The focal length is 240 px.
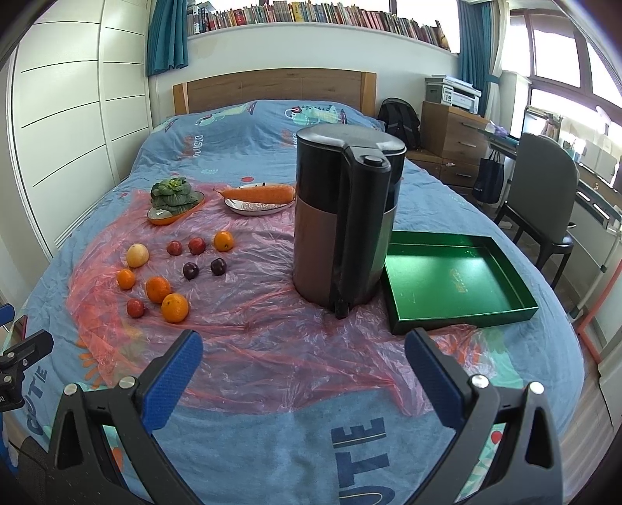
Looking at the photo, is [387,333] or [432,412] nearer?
[432,412]

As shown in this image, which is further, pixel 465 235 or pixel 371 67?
pixel 371 67

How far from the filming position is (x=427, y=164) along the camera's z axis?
4.925 feet

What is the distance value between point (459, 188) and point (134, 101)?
2664 mm

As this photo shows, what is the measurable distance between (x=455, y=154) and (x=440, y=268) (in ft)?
5.251

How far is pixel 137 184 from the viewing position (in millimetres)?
796

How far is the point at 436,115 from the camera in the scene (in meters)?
1.387

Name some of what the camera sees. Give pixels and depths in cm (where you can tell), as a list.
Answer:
- tall kettle (342, 222)
- green tray (458, 310): 32.3 cm

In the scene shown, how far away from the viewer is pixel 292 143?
1114 millimetres

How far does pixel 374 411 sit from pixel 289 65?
198.0 cm

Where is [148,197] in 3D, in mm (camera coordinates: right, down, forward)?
(-489, -200, 621)

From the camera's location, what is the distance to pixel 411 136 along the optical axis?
4.921ft

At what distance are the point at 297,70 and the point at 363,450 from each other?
1967 mm

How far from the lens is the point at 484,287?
0.356 m

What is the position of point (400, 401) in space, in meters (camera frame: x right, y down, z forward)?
(0.110, 0.161, 0.222)

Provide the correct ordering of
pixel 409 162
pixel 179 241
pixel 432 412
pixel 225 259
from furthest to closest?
1. pixel 409 162
2. pixel 179 241
3. pixel 225 259
4. pixel 432 412

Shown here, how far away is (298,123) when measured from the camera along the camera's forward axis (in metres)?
1.169

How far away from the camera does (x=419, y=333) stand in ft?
0.321
